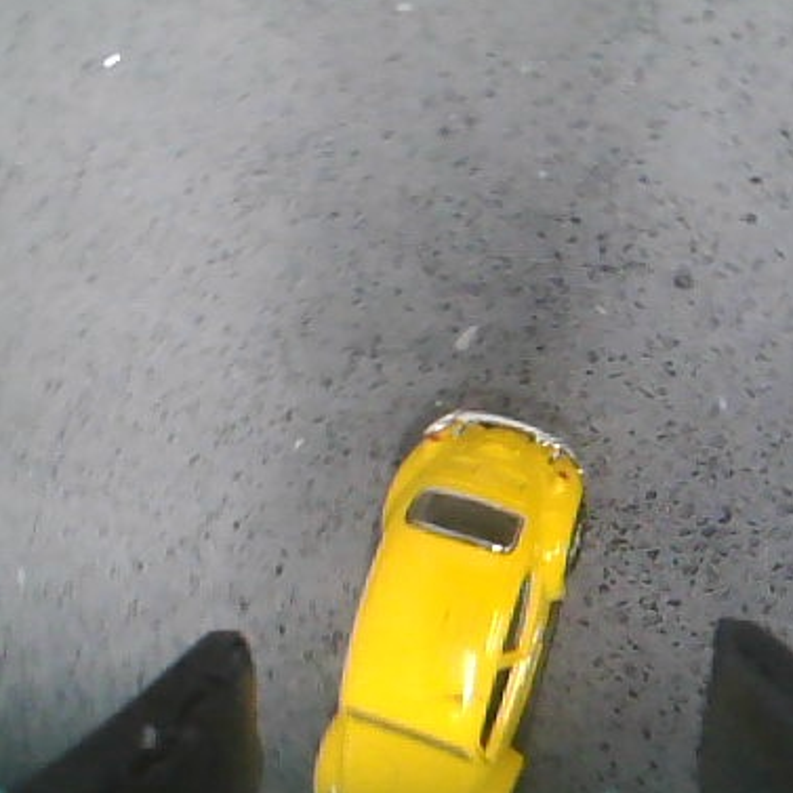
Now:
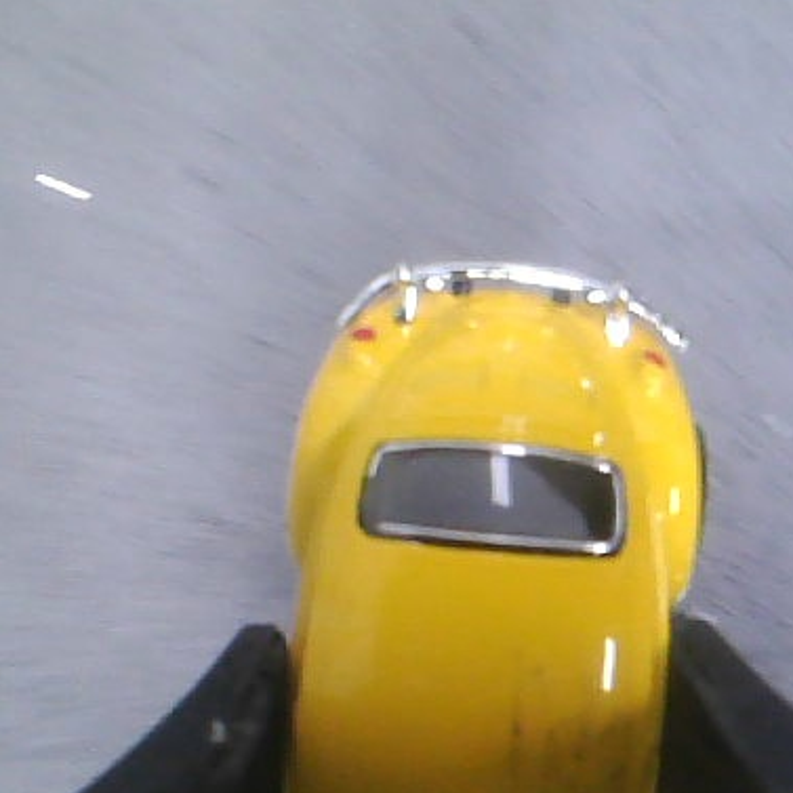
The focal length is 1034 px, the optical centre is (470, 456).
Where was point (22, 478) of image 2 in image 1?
out of view
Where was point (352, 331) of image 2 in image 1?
moved
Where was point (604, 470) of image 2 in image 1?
moved
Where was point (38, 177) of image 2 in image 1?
out of view
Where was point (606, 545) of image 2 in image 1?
moved
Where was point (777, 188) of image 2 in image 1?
out of view
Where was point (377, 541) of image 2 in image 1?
moved
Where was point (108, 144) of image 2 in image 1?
out of view
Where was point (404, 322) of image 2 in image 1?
moved
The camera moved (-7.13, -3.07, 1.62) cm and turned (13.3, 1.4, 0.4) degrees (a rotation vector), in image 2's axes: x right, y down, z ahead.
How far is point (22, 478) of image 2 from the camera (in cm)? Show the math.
Match in image 1: out of view, so can't triangulate
Estimated depth ≈ 30.2 cm
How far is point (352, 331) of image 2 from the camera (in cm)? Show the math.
Match in image 1: it moved, so can't triangulate
Estimated depth ≈ 12.1 cm
